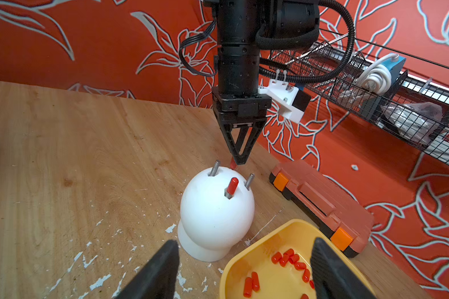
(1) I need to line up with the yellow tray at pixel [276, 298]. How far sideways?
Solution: Probably 47 mm right.
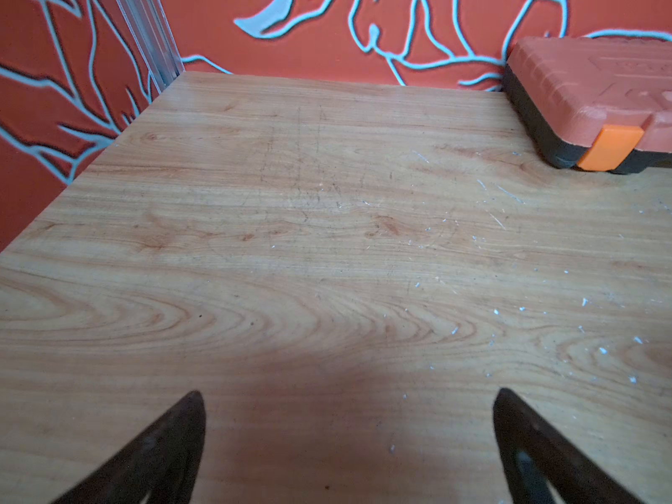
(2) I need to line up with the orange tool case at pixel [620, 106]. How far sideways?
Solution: Probably 237 mm right.
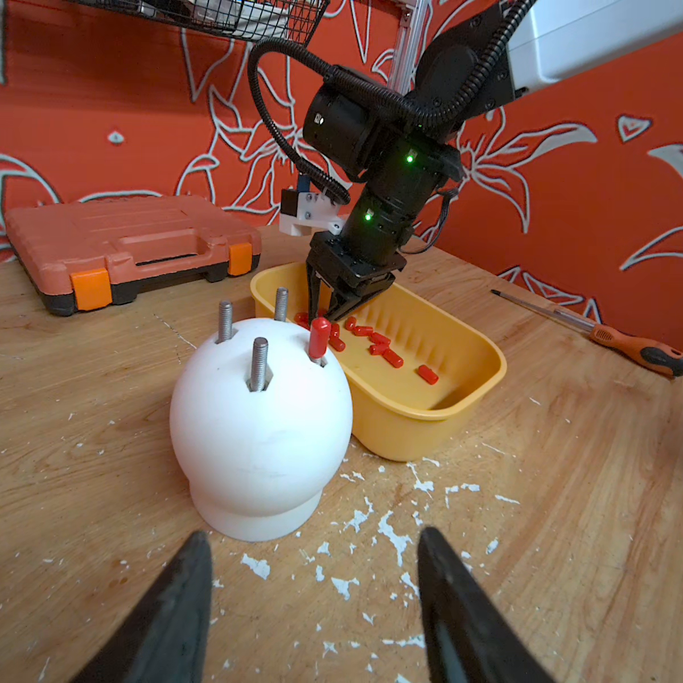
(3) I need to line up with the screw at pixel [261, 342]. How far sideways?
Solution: Probably 25 mm left.
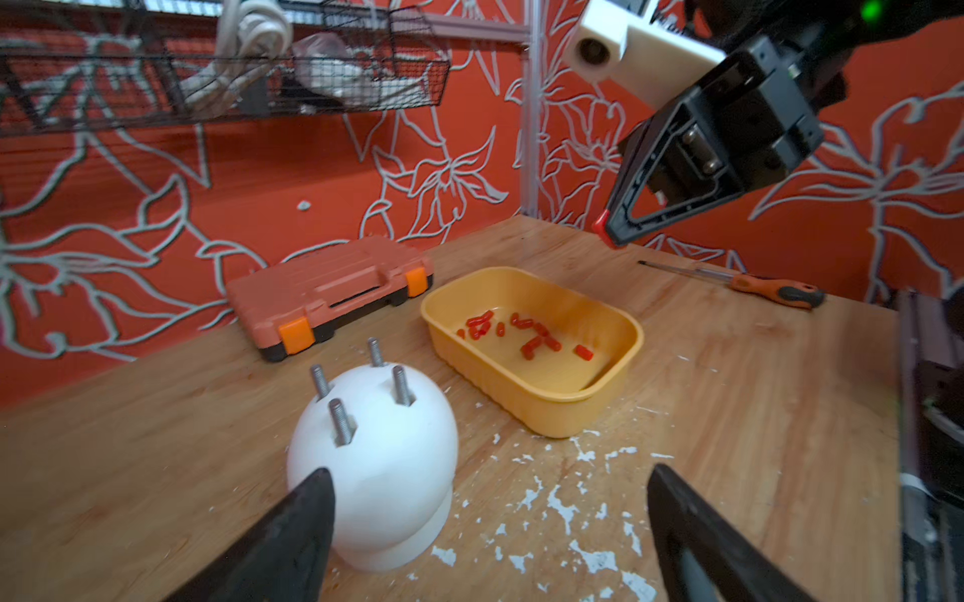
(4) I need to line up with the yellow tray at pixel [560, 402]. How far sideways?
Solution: Probably 61 mm right.
